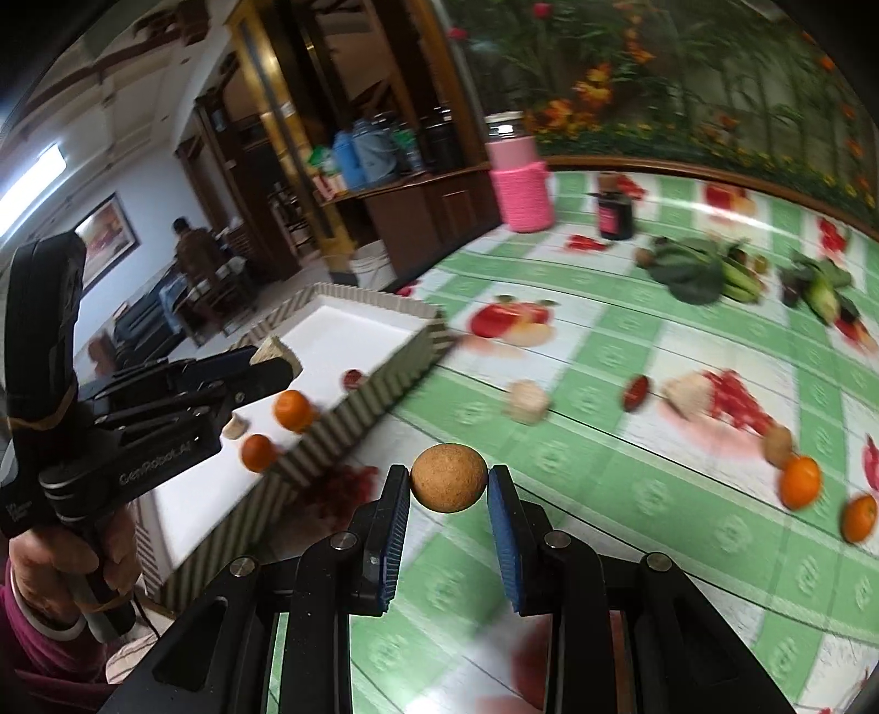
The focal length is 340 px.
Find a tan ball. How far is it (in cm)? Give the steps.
Position in the image: (450, 474)
Edge pixels: (411, 478), (487, 478)
Apparent size = 487 - 411 = 76 px
Physical size ≈ 2.6 cm
Distance = focal length · physical size / apparent size = 340 · 2.6 / 76 = 11.6 cm
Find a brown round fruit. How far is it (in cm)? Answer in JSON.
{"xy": [257, 452], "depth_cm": 23.2}
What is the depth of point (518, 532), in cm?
8.1
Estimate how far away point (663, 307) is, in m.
0.263
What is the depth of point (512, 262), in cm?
39.8
